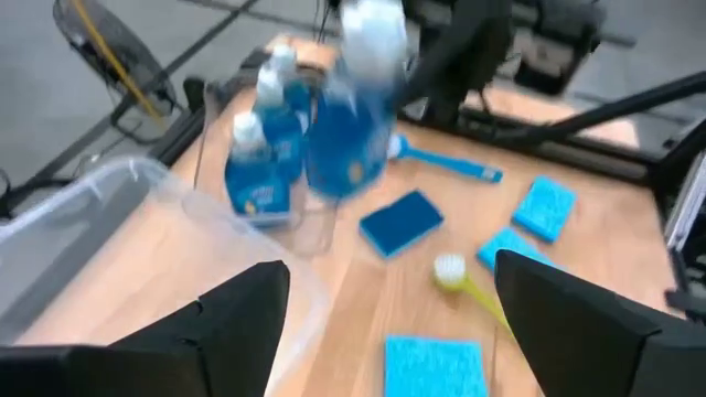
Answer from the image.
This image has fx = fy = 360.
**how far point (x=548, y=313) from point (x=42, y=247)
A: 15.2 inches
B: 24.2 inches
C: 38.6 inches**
A: 15.2 inches

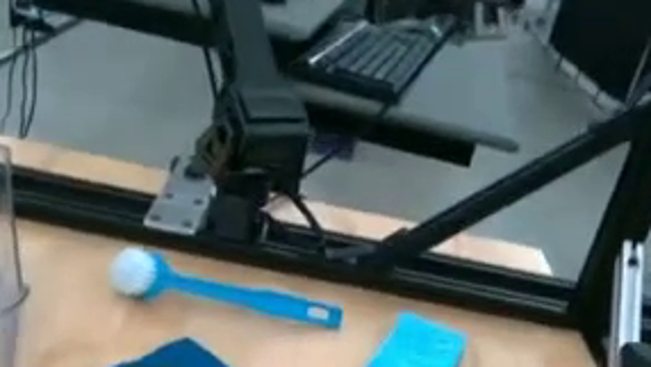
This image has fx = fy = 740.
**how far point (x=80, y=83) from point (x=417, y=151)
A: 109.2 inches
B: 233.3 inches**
A: 109.2 inches

